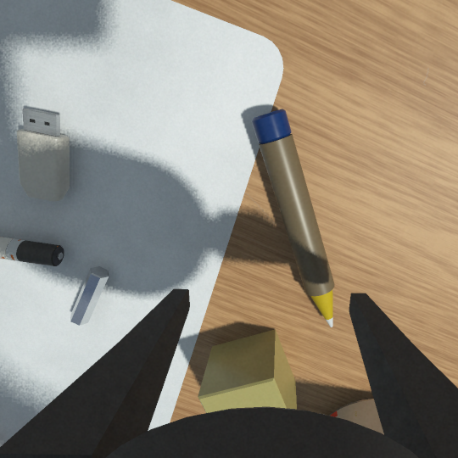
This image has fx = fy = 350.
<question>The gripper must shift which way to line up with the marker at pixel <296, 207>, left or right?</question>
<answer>right</answer>
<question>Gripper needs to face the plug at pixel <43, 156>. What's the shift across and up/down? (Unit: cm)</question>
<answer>9.8 to the left; 5.5 up</answer>
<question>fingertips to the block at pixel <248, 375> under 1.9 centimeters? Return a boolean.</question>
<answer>False</answer>
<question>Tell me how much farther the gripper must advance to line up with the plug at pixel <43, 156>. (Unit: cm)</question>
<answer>2.6</answer>
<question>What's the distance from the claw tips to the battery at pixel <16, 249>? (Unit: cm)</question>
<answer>12.5</answer>
